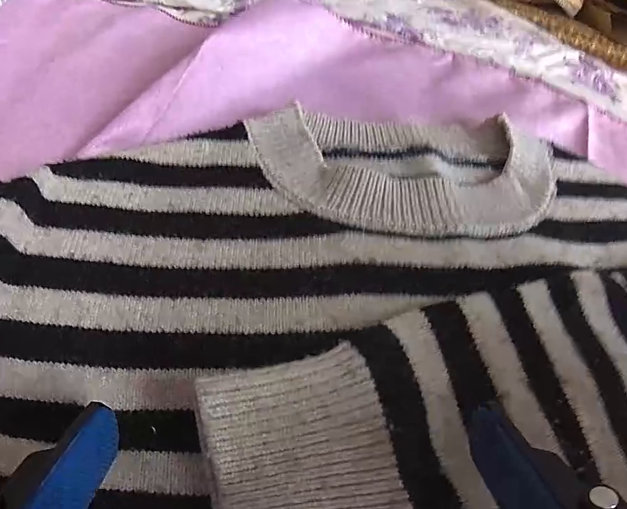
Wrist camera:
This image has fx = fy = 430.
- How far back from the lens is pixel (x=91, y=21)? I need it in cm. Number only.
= 27.1
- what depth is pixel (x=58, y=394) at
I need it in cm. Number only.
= 11.1
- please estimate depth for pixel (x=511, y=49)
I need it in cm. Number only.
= 27.1
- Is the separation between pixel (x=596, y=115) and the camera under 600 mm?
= yes
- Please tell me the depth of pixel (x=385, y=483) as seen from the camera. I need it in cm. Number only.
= 10.5
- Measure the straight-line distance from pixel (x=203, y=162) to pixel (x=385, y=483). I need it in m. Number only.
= 0.151
